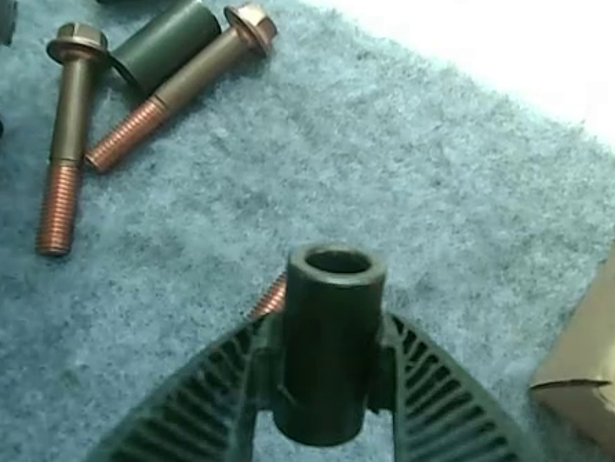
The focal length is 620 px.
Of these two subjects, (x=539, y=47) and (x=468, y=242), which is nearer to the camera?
(x=468, y=242)

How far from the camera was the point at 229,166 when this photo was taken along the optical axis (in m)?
0.206

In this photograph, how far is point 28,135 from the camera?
21.2cm

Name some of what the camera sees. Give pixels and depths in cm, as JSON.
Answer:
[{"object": "black sleeve", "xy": [334, 297], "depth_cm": 11.2}]

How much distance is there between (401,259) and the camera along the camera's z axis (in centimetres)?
19.4

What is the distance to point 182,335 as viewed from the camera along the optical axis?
190 mm

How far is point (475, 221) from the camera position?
0.646ft

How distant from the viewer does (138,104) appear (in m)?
0.213

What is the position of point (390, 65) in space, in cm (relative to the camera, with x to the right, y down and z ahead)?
(2.9, -5.8, 21.5)

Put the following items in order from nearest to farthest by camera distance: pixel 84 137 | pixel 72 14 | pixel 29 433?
pixel 29 433
pixel 84 137
pixel 72 14

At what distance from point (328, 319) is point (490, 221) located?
0.101 meters

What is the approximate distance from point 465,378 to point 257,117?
132 mm

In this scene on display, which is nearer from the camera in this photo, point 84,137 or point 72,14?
point 84,137

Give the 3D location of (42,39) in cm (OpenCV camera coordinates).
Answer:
(-9.1, -6.6, 22.3)

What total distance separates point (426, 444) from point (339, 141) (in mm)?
133

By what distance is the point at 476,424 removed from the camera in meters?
0.092

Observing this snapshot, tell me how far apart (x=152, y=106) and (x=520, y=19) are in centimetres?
13.3

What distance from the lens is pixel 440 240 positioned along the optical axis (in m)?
0.196
